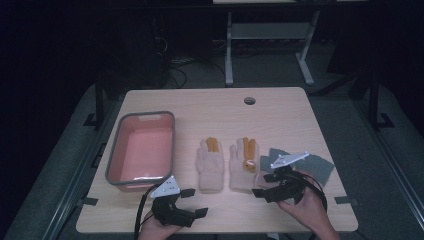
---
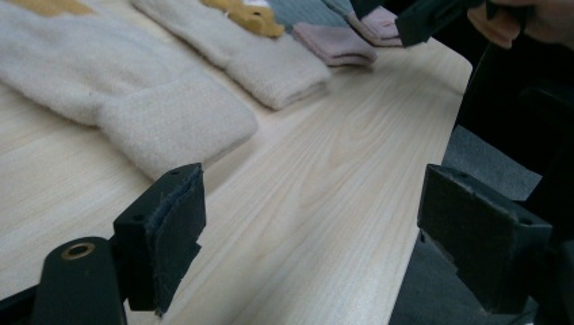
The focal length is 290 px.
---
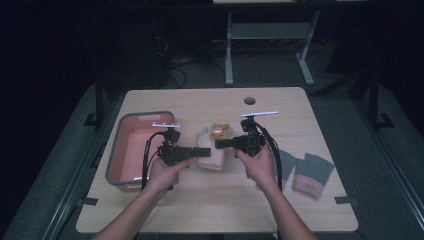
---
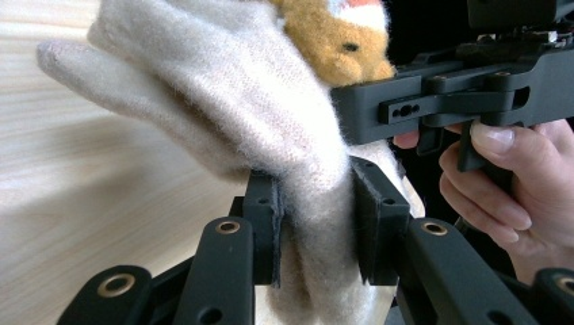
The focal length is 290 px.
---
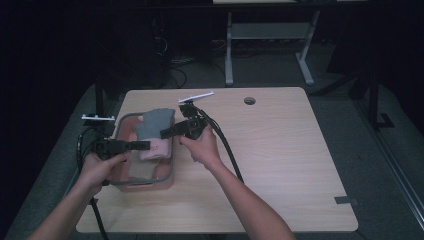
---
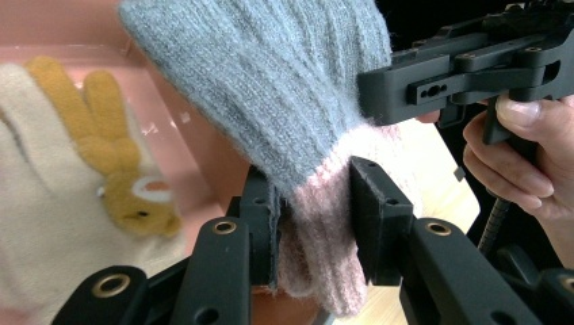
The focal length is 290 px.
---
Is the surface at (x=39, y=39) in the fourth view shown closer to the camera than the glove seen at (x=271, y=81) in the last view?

no

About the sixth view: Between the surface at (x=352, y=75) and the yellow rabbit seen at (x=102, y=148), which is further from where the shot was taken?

the yellow rabbit seen at (x=102, y=148)

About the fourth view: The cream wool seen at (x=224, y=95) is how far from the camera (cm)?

8.1 cm

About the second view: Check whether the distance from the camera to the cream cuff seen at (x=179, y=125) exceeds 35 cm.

no

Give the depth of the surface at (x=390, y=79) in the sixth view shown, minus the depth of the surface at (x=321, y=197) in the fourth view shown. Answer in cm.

3.5 cm

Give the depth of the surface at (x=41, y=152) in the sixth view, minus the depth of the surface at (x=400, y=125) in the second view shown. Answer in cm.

-9.1 cm

